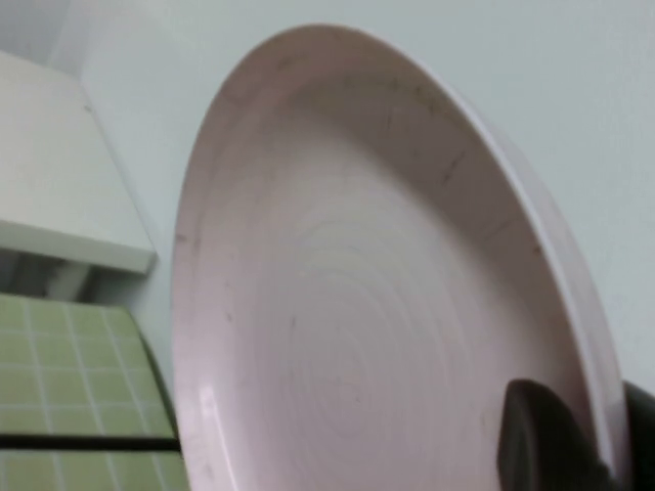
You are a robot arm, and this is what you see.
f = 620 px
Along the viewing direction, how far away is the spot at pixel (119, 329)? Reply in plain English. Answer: In camera coordinates, the spot at pixel (119, 329) has a depth of 23.8 in.
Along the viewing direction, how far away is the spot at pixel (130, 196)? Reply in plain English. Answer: In camera coordinates, the spot at pixel (130, 196) has a depth of 33.1 in.
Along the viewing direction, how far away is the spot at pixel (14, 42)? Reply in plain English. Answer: In camera coordinates, the spot at pixel (14, 42) has a depth of 50.4 in.
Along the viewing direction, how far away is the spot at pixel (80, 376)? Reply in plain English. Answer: In camera coordinates, the spot at pixel (80, 376) has a depth of 20.8 in.
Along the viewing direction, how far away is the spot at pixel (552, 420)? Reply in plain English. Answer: In camera coordinates, the spot at pixel (552, 420) has a depth of 3.9 in.
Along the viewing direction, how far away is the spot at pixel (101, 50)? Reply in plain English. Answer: In camera coordinates, the spot at pixel (101, 50) has a depth of 41.5 in.
